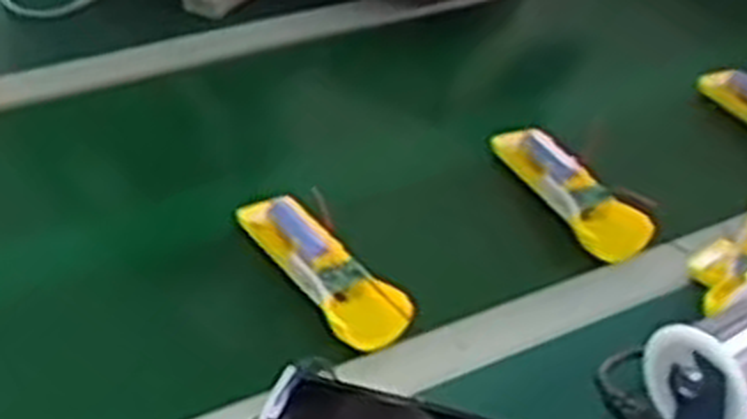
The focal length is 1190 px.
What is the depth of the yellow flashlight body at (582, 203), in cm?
89.1
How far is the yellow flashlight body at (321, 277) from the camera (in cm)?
80.6
